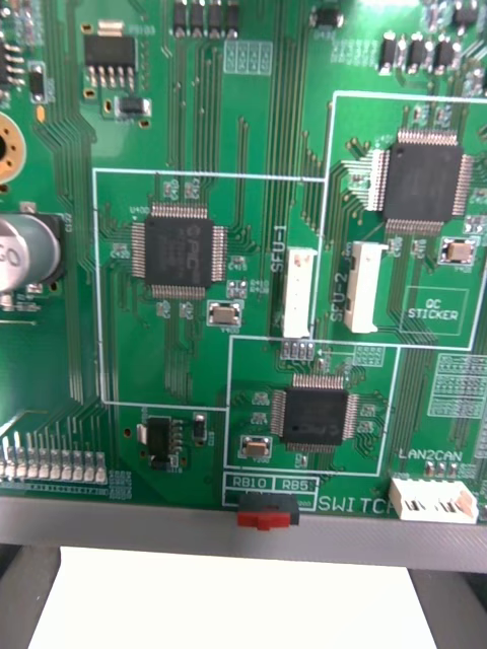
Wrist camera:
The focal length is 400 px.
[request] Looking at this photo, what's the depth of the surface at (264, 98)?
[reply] It's 0.052 m away.
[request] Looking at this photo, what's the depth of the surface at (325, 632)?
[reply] It's 0.251 m away.
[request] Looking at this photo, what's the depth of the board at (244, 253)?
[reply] It's 0.058 m away.
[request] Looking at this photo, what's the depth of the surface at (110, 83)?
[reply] It's 0.052 m away.
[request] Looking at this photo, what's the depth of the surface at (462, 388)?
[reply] It's 0.063 m away.
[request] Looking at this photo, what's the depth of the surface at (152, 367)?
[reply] It's 0.063 m away.
